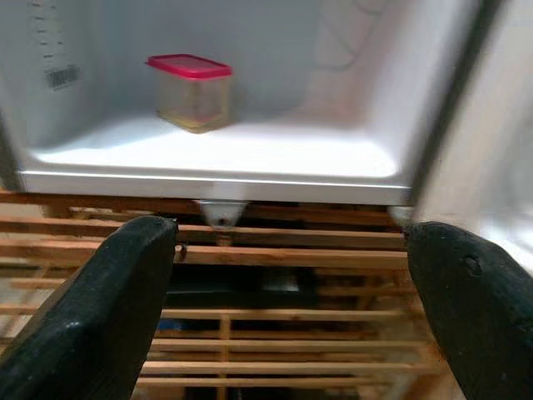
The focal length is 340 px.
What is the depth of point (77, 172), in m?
0.309
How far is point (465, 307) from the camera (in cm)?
7.2
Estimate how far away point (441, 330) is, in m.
0.082
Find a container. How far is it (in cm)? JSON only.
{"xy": [192, 92], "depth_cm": 35.7}
